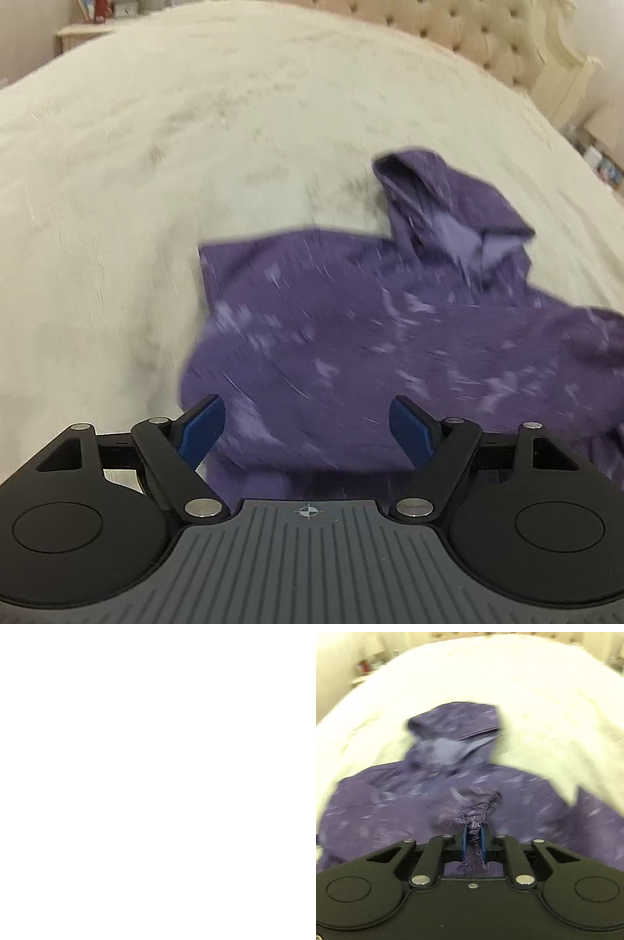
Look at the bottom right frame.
Query: what depth is pixel (454, 672) at
Report lengths in inches.
Result: Close to 25.3 inches.
Query: is the bed seen at (543, 710) closer than 10 inches to the camera
Result: no
Query: How far away does pixel (503, 924) sit from the point where this was shot? Report lengths in inches.
Result: Pixel (503, 924) sits about 1.5 inches away.
Query: Estimate how far from the lens pixel (556, 826) is. Report lengths in inches.
Result: Close to 9.0 inches.
Query: What depth does the camera see pixel (548, 664) at? Report lengths in inches.
Result: Close to 24.1 inches.
